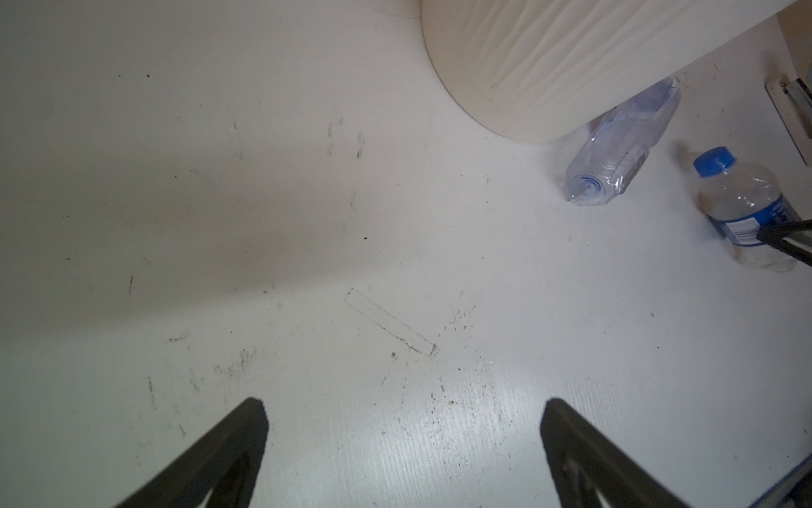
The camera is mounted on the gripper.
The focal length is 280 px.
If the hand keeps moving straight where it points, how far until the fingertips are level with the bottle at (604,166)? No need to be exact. Something like 20 centimeters.
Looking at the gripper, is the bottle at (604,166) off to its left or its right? Should be right.
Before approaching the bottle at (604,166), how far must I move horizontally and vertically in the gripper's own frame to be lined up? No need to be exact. Go 18 centimeters right and 4 centimeters up.
